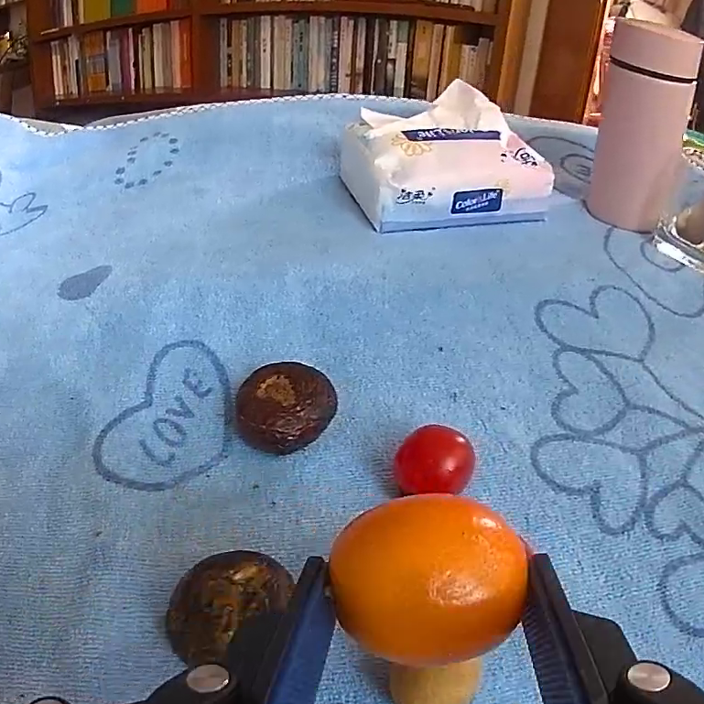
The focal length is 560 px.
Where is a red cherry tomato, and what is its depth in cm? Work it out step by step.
Position in the image: (433, 460)
Opposite edges: (392, 460), (475, 458)
Size in the image = √((475 − 392)² + (460 − 458)²) = 83 px
Physical size ≈ 2.8 cm
Depth = focal length × physical size / size in the image = 560 × 2.8 / 83 = 18.9 cm
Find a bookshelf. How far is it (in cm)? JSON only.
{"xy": [288, 5], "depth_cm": 105.8}
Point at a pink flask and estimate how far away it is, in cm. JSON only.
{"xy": [641, 124], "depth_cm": 32.8}
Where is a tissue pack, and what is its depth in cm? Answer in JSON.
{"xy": [445, 176], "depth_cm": 31.8}
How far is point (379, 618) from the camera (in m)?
0.103
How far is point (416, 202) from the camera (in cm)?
31.9
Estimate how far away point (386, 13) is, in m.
1.019
